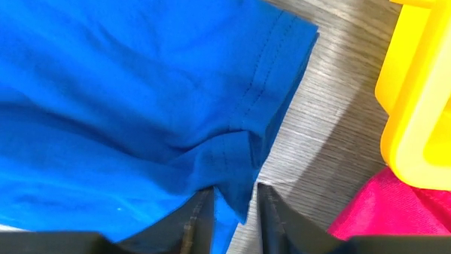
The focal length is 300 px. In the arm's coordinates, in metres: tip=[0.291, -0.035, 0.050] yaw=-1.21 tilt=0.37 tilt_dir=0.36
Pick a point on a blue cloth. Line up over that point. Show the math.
Blue cloth: pixel (147, 85)
Going straight down, the gripper lands at: (236, 181)
Offset right in the picture ~ -0.047 m
Offset up in the picture ~ 0.045 m
Picture right, in the arm's axes = (cos(yaw), sin(yaw)) = (cos(-1.21), sin(-1.21)) = (0.353, -0.936)
Picture up, in the arm's axes = (-sin(yaw), cos(yaw)) = (0.936, 0.353)
Move = offset right * picture right + offset up * picture up = -0.047 * (0.353, -0.936) + 0.045 * (0.936, 0.353) = (0.026, 0.060) m
Goal = tip + move = (0.291, -0.035) + (0.026, 0.060) = (0.317, 0.025) m
Length of the move = sqrt(0.026**2 + 0.060**2) = 0.065 m
Lined up before moving (within 0.02 m)? 0.065 >= 0.02, so no
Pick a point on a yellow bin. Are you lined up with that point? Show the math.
Yellow bin: pixel (429, 85)
Going straight down, the gripper lands at: (236, 181)
Offset right in the picture ~ 0.063 m
Offset up in the picture ~ 0.062 m
Picture right, in the arm's axes = (cos(yaw), sin(yaw)) = (cos(-1.21), sin(-1.21)) = (0.353, -0.936)
Picture up, in the arm's axes = (-sin(yaw), cos(yaw)) = (0.936, 0.353)
Move = offset right * picture right + offset up * picture up = 0.063 * (0.353, -0.936) + 0.062 * (0.936, 0.353) = (0.080, -0.037) m
Goal = tip + move = (0.291, -0.035) + (0.080, -0.037) = (0.371, -0.072) m
Length of the move = sqrt(0.080**2 + (-0.037)**2) = 0.088 m
Lined up (within 0.02 m)? 0.088 >= 0.02, so no
